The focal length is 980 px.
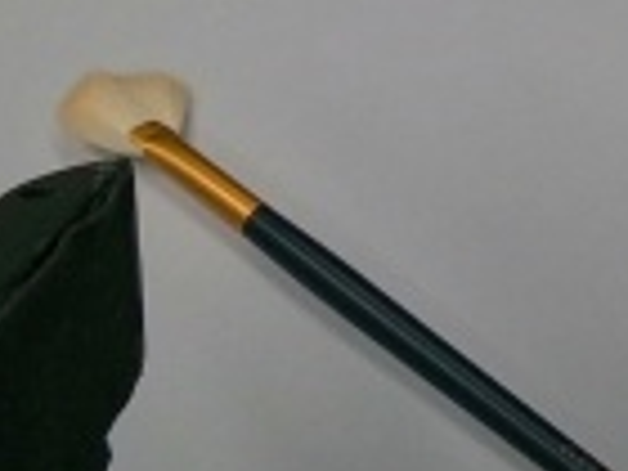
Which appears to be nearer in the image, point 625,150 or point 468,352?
point 468,352

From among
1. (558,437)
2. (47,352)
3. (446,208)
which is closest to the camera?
(47,352)

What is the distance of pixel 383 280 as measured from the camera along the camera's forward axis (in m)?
0.184

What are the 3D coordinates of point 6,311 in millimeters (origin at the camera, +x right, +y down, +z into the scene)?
(-22, 5, 73)

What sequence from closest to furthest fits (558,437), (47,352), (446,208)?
(47,352) → (558,437) → (446,208)

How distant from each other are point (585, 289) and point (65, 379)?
0.117m

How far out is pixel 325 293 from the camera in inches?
7.12

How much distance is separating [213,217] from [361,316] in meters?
0.040

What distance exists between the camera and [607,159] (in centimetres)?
19.4

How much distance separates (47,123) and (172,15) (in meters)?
0.041

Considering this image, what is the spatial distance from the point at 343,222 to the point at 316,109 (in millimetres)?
31

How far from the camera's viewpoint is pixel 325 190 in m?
0.198

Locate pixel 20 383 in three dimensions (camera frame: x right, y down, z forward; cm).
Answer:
(-2.1, 1.1, 7.5)

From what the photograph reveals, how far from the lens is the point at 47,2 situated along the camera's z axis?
24.5 centimetres

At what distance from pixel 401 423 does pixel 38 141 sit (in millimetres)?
103

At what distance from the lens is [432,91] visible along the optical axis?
8.30 inches

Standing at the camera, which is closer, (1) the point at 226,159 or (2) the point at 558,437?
(2) the point at 558,437

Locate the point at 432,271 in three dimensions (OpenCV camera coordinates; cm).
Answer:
(2.3, 0.7, 18.4)

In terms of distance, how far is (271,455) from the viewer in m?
0.167

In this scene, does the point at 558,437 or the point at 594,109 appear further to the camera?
the point at 594,109

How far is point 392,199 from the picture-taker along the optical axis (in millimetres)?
195

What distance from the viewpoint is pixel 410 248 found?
0.614 ft

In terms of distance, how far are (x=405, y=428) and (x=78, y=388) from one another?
0.298 feet
